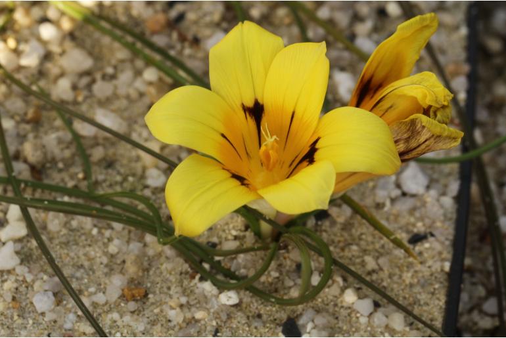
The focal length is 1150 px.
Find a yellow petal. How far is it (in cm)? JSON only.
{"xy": [244, 75], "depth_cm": 19.2}
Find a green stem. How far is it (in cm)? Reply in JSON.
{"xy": [152, 47], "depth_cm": 23.6}
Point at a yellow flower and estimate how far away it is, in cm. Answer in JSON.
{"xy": [263, 133], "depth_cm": 19.3}
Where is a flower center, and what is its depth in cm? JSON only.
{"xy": [269, 150], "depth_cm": 18.9}
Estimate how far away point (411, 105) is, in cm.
18.7
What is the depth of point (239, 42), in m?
0.191
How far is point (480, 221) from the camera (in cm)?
24.3
